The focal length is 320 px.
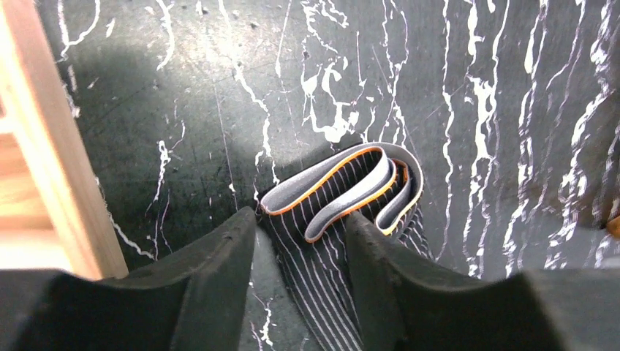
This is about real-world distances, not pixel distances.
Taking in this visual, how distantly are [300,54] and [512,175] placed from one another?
0.228 metres

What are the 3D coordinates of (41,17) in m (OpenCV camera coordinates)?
(-0.093, -0.057, 0.110)

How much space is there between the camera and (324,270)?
192mm

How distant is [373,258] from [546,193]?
31.6cm

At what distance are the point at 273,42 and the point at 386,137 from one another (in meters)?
0.090

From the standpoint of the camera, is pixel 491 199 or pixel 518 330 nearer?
pixel 518 330

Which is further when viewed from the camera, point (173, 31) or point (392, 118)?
point (392, 118)

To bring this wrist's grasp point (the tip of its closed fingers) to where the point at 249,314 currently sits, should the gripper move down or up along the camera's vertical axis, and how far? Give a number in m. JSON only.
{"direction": "down", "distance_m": 0.062}

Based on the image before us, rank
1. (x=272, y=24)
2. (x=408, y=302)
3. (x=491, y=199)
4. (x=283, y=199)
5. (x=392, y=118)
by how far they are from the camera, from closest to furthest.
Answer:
(x=408, y=302), (x=272, y=24), (x=283, y=199), (x=392, y=118), (x=491, y=199)

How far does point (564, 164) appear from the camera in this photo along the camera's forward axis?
314mm

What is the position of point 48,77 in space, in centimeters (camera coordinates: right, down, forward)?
(-7.9, -3.1, 9.6)

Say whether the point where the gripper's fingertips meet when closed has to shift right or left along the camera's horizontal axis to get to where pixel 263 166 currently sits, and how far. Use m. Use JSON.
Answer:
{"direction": "left", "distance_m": 0.019}

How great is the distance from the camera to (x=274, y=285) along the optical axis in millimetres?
188

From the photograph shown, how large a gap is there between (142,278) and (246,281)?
0.063 metres

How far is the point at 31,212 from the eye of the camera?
0.120 metres

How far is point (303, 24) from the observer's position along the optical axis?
0.155m

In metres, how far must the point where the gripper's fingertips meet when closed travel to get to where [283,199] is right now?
0.023

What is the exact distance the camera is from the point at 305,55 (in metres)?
0.159

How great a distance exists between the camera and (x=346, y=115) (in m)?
0.180

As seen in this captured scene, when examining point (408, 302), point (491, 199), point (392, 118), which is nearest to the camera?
point (408, 302)

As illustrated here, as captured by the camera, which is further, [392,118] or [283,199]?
[392,118]

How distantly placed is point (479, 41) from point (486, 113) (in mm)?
54

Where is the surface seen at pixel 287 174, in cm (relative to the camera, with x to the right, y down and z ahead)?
(-0.9, -0.2, 17.3)

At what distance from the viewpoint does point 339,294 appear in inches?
7.92

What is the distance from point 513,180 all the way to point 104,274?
0.309 m

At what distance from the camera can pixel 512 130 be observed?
10.17 inches

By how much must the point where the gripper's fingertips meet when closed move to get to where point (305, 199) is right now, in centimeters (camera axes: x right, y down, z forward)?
(0.3, -0.6, 2.4)
